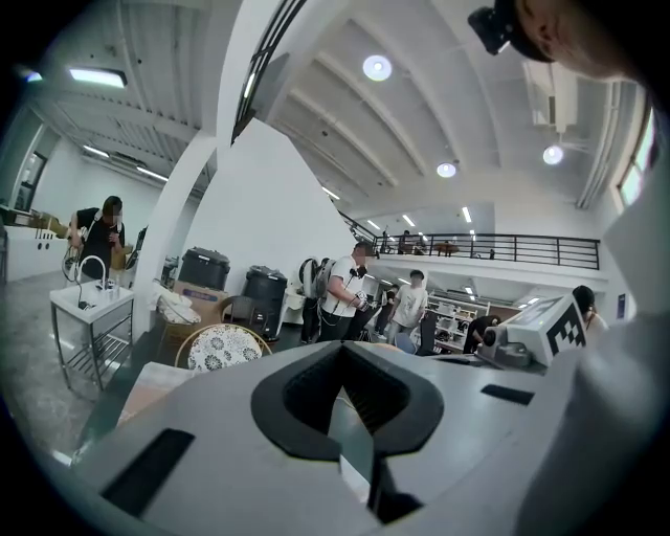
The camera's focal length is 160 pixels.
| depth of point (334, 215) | 3.5 m |
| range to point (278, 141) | 2.5 m |
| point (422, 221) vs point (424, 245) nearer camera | point (424, 245) |
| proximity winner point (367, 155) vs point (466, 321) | point (466, 321) |
